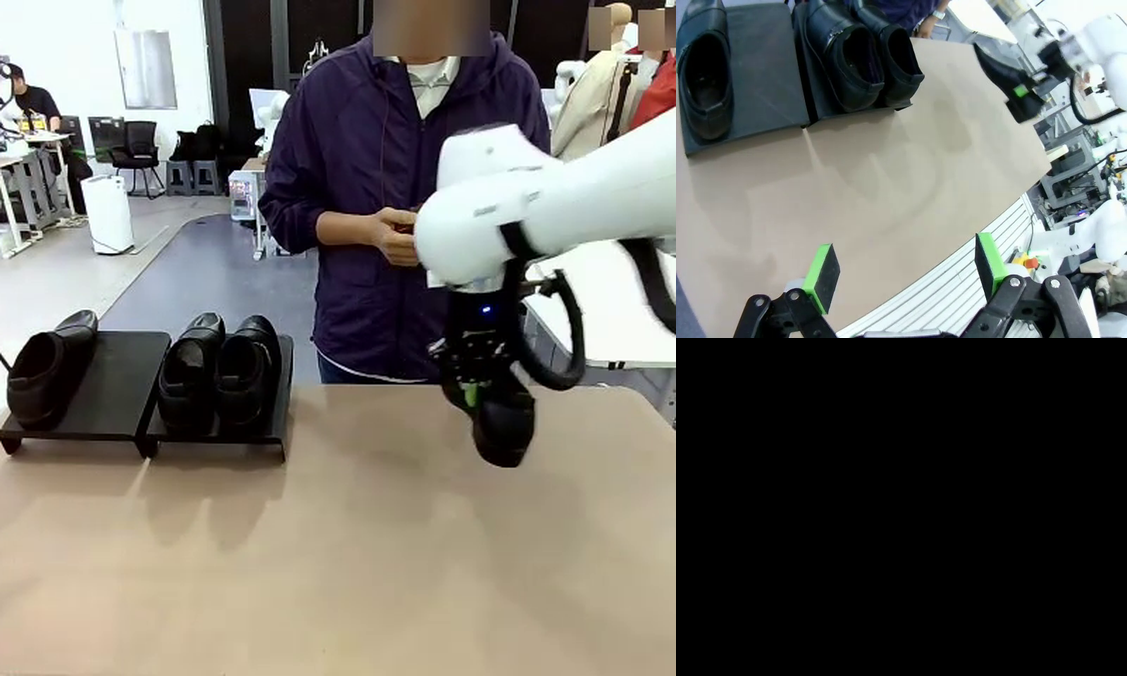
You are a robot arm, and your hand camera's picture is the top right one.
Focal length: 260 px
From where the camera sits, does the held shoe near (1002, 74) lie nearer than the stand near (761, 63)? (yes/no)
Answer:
no
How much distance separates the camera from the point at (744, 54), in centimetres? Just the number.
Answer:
32.7
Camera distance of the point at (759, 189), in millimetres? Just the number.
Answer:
376
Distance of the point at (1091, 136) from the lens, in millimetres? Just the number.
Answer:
2125
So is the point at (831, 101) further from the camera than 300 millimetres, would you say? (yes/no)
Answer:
yes
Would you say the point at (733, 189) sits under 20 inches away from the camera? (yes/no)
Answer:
yes
